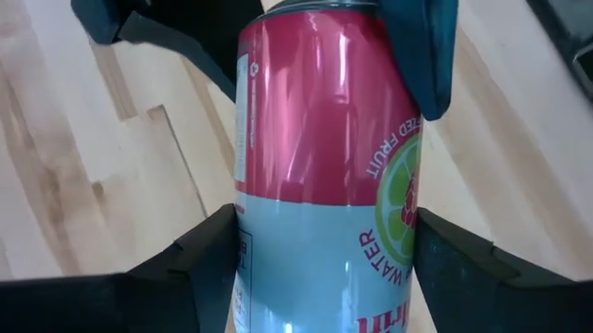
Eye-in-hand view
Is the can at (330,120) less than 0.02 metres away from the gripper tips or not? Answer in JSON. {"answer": false}
